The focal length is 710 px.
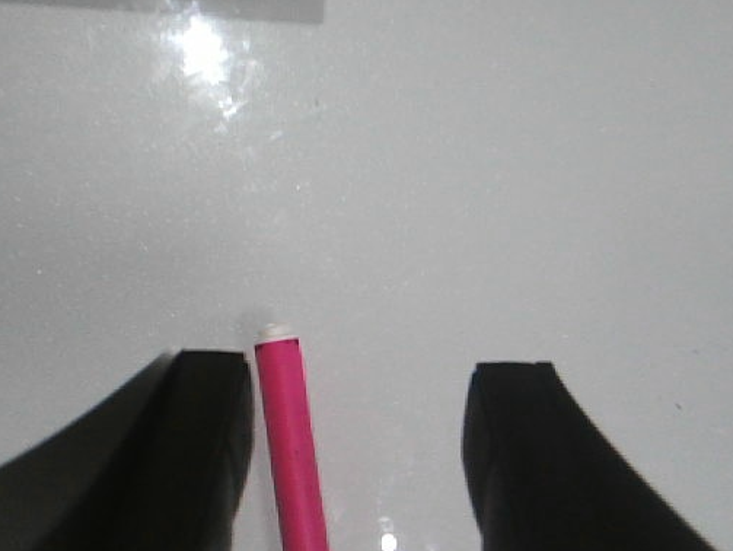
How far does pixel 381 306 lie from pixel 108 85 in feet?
0.444

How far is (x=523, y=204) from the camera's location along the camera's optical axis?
0.282m

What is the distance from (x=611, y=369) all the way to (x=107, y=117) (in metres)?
0.215

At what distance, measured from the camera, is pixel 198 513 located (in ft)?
0.267

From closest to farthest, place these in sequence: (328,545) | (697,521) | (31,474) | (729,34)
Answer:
(31,474)
(328,545)
(697,521)
(729,34)

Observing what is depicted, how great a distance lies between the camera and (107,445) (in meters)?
0.085

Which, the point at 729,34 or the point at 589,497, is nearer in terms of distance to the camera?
the point at 589,497

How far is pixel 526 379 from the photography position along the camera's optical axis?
0.110 metres

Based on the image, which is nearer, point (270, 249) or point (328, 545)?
point (328, 545)

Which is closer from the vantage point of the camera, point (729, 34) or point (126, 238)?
point (126, 238)

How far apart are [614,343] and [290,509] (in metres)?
0.135

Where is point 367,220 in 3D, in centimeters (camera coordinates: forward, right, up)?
(27.5, 0.1, 2.1)

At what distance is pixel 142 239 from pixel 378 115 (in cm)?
10.3

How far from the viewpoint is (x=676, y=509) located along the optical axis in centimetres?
27.1

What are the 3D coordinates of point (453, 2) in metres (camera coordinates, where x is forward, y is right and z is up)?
(0.292, 0.036, 0.113)

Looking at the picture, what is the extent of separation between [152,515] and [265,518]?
18.6 cm

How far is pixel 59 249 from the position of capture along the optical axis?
26.4cm

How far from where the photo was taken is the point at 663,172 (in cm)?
28.8

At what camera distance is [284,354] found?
249 mm

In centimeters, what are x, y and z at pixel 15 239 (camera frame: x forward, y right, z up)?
(26.4, -12.8, 1.3)

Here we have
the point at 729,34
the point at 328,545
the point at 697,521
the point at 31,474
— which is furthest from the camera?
the point at 729,34

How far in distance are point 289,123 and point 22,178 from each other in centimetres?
10.1

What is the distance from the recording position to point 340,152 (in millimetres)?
278
